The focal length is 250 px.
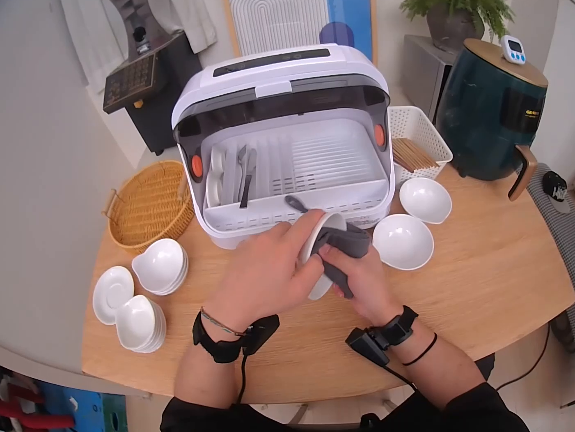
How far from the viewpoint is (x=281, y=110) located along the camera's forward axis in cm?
67.3

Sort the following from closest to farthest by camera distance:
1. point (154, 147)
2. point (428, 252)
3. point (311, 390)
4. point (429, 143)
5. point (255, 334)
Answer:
point (255, 334) → point (311, 390) → point (428, 252) → point (429, 143) → point (154, 147)

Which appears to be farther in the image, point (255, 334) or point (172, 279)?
point (172, 279)

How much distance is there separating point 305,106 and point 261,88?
15.56 inches

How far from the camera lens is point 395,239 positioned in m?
0.430

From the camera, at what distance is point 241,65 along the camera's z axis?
336 mm

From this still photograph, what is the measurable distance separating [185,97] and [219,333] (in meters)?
0.340

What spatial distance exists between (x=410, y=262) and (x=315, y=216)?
0.245 m

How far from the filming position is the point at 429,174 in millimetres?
482

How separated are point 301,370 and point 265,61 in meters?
0.483

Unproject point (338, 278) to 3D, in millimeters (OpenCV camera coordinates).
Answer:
(70, 85, 335)

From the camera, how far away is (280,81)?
0.313m

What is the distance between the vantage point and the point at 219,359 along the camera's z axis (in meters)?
0.239

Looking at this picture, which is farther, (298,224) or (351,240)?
(351,240)

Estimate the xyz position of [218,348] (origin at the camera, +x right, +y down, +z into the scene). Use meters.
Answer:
(-0.076, 0.138, 0.234)

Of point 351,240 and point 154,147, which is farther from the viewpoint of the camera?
point 154,147

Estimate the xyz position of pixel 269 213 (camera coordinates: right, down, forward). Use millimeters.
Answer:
(-34, -4, 489)

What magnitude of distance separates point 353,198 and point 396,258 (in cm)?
14.0

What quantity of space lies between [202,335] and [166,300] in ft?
0.937

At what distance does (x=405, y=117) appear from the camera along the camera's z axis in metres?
0.565

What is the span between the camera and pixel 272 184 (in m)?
0.536

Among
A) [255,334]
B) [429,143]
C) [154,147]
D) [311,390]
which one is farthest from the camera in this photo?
[154,147]

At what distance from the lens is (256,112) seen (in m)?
0.654
